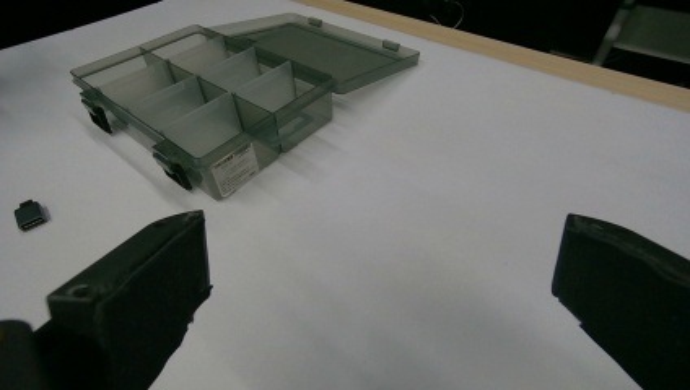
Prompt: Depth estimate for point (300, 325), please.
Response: 7.4 in

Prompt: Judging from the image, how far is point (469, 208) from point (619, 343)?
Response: 6.8 in

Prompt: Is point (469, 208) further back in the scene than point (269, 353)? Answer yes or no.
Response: Yes

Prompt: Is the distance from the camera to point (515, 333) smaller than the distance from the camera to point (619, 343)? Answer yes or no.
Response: No

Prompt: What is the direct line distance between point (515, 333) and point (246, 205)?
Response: 7.2 in

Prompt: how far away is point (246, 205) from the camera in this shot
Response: 9.9 in

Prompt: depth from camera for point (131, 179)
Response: 10.8 in

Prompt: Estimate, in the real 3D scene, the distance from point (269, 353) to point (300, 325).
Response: 0.8 in

